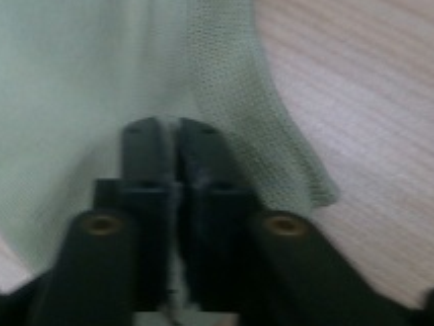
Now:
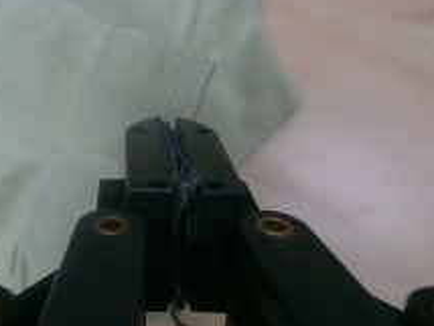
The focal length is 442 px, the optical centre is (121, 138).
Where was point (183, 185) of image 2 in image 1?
on the gripper
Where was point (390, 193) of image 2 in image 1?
out of view
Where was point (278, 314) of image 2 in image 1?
on the gripper
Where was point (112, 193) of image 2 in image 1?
on the gripper
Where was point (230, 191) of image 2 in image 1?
on the gripper
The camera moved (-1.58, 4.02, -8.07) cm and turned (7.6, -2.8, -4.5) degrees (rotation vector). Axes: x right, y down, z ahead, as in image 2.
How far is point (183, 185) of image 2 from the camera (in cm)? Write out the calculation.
In image 1: it moves with the camera, so can't triangulate
Depth ≈ 8.4 cm
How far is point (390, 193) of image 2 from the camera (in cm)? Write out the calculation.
In image 1: out of view, so can't triangulate
Depth ≈ 18.3 cm
